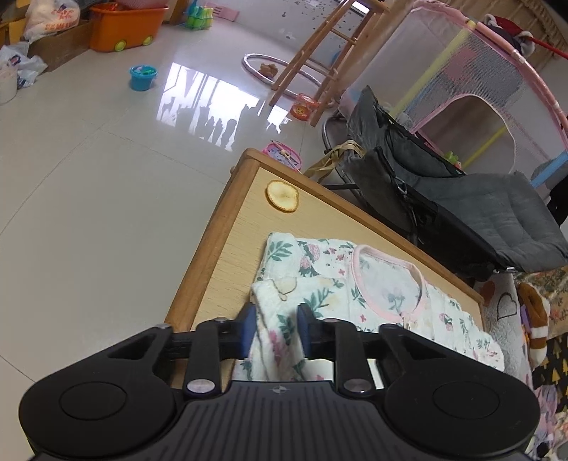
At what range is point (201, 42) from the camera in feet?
5.399

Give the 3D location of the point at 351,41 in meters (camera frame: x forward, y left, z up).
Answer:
(1.154, -0.409, 1.172)

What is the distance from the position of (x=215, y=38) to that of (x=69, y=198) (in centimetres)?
216.0

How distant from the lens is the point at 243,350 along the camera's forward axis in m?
0.101

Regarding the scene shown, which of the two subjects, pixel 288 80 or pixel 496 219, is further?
pixel 288 80

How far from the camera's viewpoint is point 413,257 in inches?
13.39

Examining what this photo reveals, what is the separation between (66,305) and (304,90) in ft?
6.419

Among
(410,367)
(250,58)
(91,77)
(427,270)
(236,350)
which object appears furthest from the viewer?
(250,58)

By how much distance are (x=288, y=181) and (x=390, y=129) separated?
0.709 meters

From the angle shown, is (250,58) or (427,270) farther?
(250,58)

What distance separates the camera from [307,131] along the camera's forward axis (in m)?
1.448

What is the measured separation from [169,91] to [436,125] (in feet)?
7.384

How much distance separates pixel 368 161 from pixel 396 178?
75 millimetres

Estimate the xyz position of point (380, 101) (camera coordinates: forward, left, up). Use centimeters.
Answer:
(110.6, -49.3, 71.0)

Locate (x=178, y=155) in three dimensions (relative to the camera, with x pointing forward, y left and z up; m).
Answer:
(0.871, 0.369, 0.325)

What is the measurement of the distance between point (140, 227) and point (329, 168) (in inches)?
21.83

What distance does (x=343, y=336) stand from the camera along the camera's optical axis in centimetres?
9.0

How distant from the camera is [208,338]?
0.087m

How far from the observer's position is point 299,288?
0.577ft

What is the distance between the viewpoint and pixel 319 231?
27.0 cm

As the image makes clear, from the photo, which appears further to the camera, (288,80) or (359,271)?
(288,80)

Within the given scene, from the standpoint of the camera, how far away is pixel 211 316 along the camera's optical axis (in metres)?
0.171

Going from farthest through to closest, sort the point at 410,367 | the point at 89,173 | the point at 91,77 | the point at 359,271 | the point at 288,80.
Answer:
the point at 288,80 → the point at 91,77 → the point at 89,173 → the point at 359,271 → the point at 410,367
